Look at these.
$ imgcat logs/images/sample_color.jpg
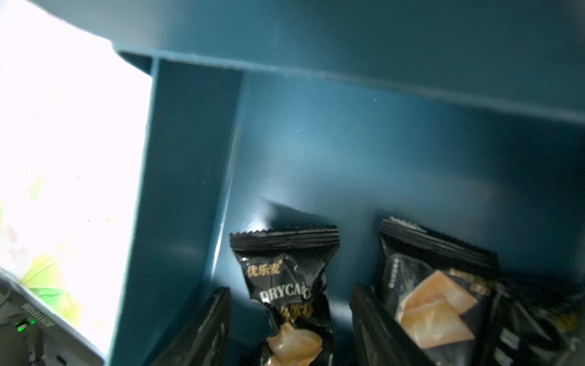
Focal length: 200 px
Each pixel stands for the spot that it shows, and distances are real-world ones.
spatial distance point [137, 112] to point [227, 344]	9.3 inches.
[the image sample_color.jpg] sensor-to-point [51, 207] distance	9.5 inches.
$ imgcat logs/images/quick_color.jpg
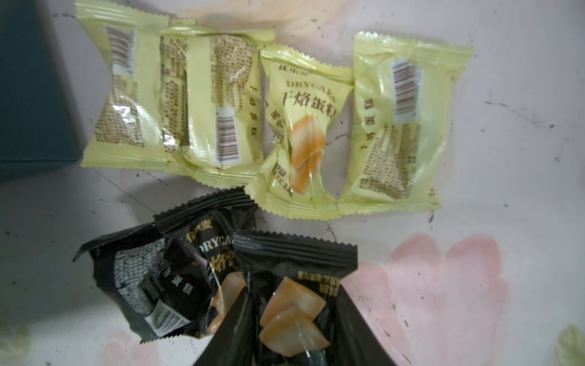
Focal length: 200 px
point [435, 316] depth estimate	5.0 inches.
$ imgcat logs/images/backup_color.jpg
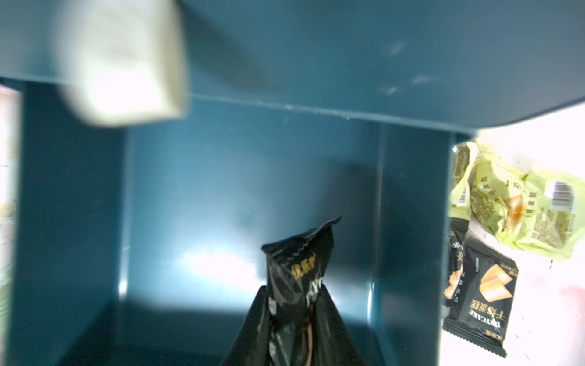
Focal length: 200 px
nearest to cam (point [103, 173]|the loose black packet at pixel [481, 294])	Point [103, 173].
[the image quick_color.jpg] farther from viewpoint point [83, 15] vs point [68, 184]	Point [68, 184].
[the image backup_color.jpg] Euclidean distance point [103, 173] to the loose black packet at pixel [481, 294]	12.4 inches.
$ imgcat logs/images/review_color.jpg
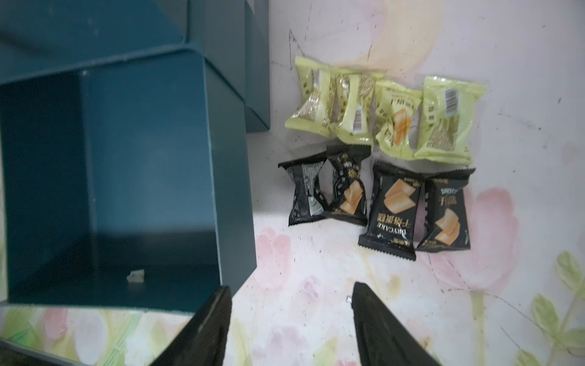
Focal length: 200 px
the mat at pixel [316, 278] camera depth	9.3 inches.
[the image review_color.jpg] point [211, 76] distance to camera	5.1 inches.
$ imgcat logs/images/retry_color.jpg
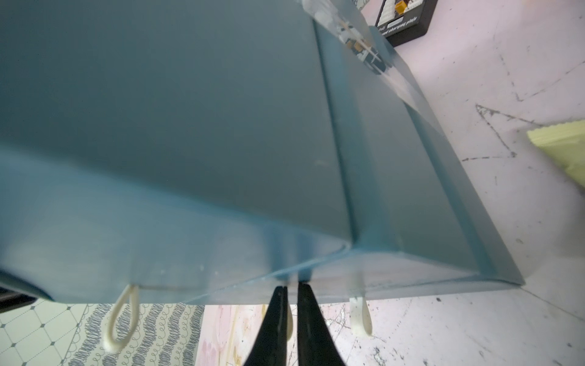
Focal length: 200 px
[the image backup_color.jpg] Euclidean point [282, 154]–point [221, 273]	3.3 inches.
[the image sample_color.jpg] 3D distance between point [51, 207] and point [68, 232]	1.4 inches.
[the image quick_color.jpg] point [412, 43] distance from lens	3.8 inches.
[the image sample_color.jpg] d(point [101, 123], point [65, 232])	5.0 inches.
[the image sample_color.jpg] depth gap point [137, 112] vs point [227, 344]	1.7 inches.
